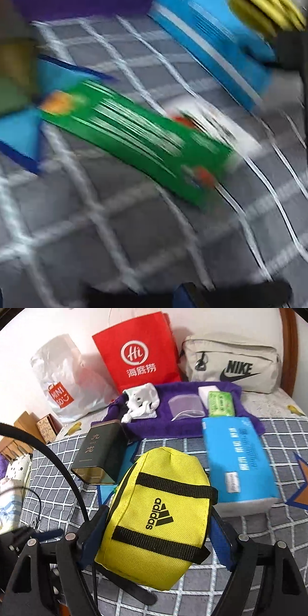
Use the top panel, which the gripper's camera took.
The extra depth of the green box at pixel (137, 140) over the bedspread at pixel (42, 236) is 2.0 inches.
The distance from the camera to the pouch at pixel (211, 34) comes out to 10.5 inches.
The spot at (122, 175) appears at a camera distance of 7.2 inches.
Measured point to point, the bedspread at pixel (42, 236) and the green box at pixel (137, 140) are 3.4 inches apart.
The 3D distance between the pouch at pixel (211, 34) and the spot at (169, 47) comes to 1.9 inches.
